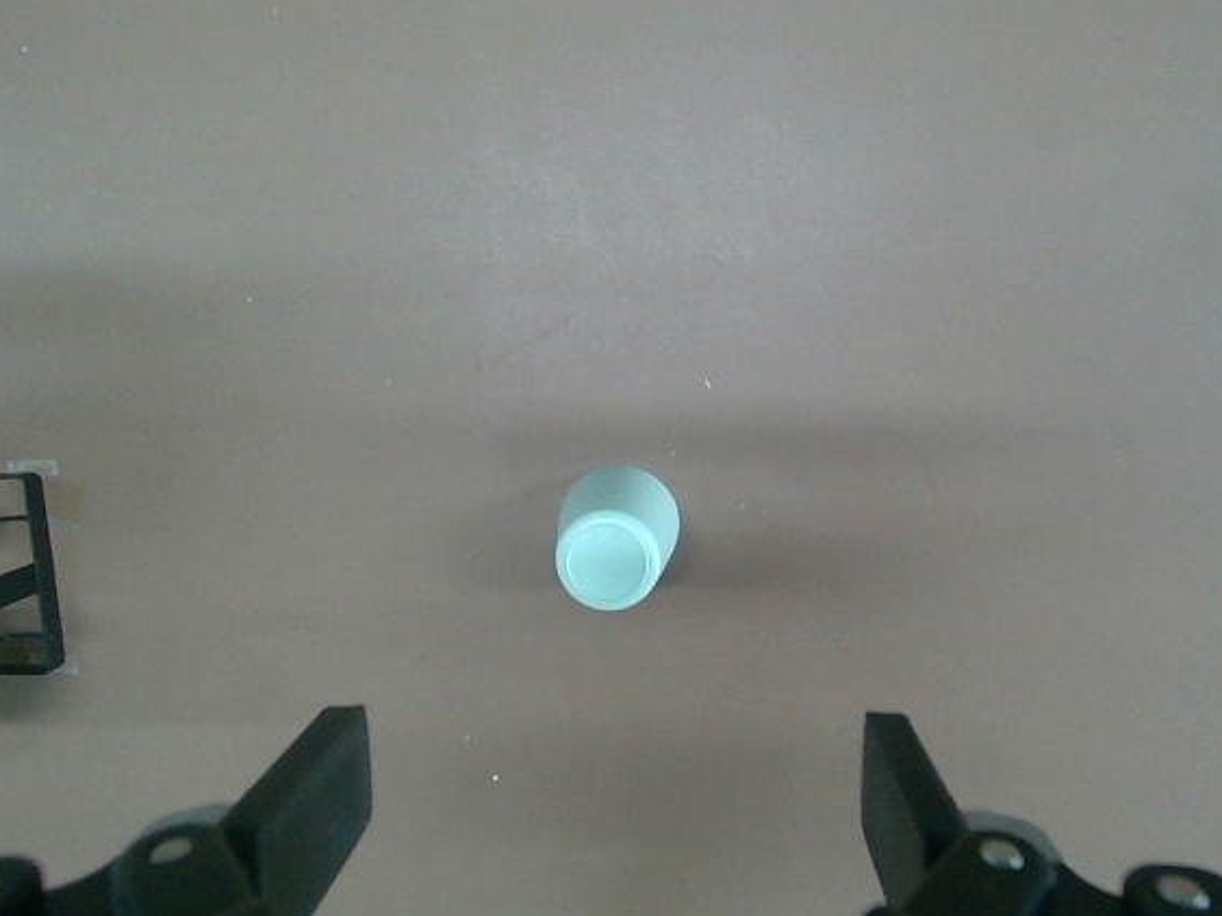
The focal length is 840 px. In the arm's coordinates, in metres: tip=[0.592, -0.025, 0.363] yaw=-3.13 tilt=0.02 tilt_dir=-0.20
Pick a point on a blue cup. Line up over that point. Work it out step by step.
Blue cup: at (619, 519)
Where the gripper would land: (667, 456)
Gap right in the image ≈ -0.023 m
Gap up in the image ≈ -0.022 m
Image right, in the arm's axes = (cos(yaw), sin(yaw)) = (cos(-3.13), sin(-3.13)) = (-1.000, -0.012)
Image up, in the arm's axes = (-sin(yaw), cos(yaw)) = (0.012, -1.000)
Move = gap right · image right + gap up · image up = -0.023 · (-1.000, -0.012) + (-0.022) · (0.012, -1.000) = (0.023, 0.022) m
Target = tip + move = (0.592, -0.025) + (0.023, 0.022) = (0.615, -0.003) m
Distance to move = √(0.023² + 0.022²) = 0.032 m
Already lined up (within 0.02 m)? 0.032 ≥ 0.02, so no
